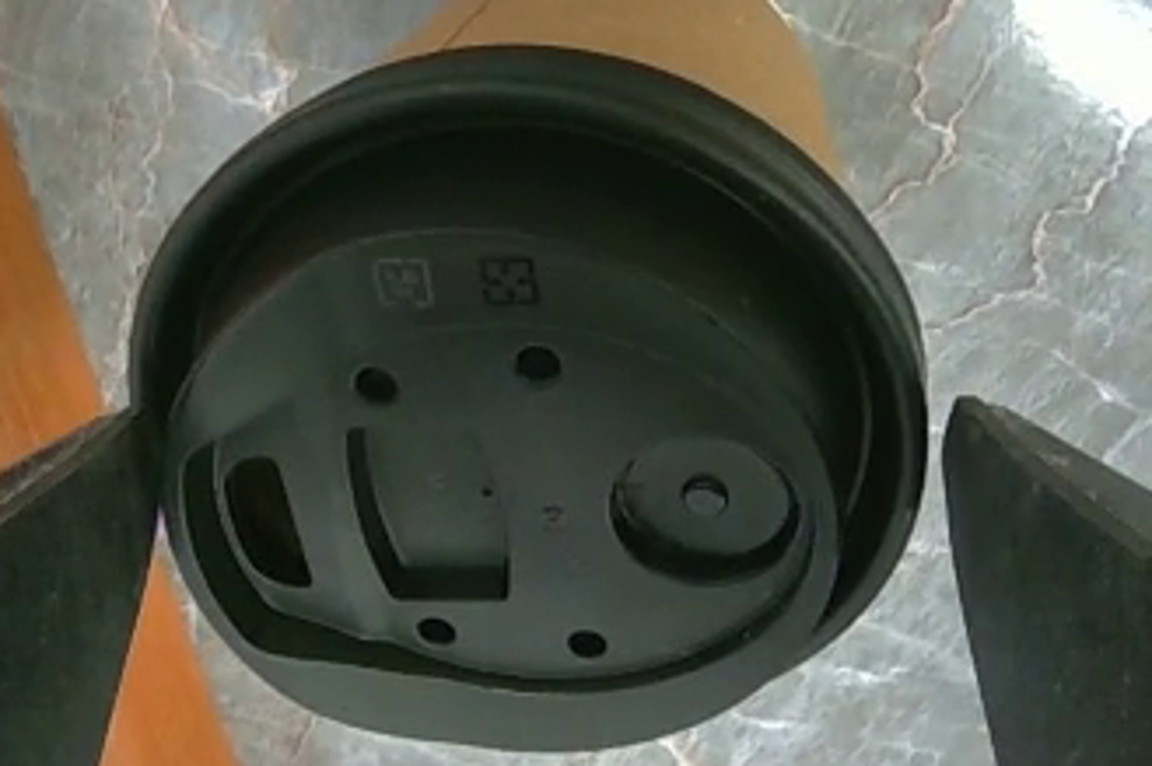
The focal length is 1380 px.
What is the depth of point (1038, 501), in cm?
12.1
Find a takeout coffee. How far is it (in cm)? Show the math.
Pixel: (533, 403)
Edge pixels: (165, 529), (869, 225)
Size in the image = √((869 - 165)² + (529 - 225)²) = 767 px
Real size ≈ 7.9 cm
Distance from the camera = focal length · real size / size in the image = 1380 · 7.9 / 767 = 14.2 cm
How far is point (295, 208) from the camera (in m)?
0.135
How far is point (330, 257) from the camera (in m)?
0.125
